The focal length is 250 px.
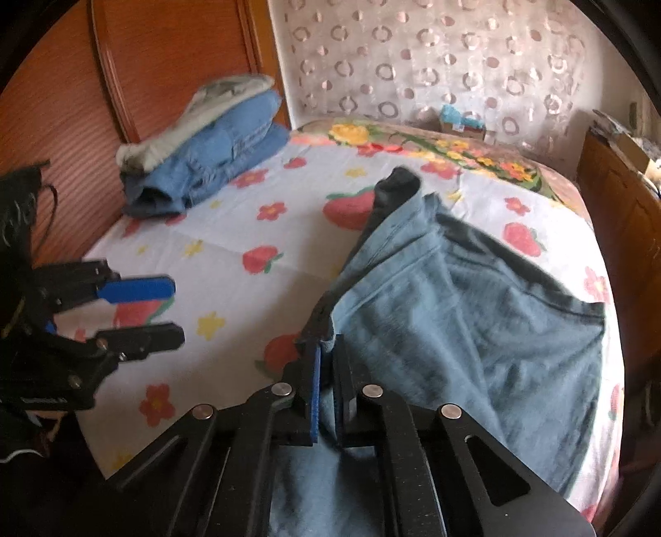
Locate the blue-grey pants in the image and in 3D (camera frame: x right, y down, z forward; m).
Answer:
[467, 331], at (0.088, 0.035, 0.136)

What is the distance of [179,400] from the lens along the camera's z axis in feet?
0.46

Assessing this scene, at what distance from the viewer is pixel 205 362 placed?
15.7cm

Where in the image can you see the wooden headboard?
[82, 103]

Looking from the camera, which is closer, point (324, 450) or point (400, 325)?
point (324, 450)

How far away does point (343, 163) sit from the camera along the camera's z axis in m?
0.32

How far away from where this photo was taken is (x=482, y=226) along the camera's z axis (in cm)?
21.0

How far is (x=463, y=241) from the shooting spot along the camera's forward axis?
0.19 m

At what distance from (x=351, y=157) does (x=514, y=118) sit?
1.77 metres

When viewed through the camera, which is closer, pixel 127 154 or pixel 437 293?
pixel 437 293

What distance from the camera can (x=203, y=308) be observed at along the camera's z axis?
0.19 meters

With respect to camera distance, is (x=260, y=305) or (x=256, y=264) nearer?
(x=260, y=305)

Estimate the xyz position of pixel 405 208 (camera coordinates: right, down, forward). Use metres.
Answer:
(0.059, -0.048, 0.174)

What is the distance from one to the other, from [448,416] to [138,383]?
0.678ft

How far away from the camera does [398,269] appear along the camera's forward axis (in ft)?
0.51

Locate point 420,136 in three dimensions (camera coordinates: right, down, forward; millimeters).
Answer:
(465, -656, 1031)

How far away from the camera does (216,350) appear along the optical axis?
0.16m

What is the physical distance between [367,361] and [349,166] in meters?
0.26

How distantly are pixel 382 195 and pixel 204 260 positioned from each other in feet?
0.57
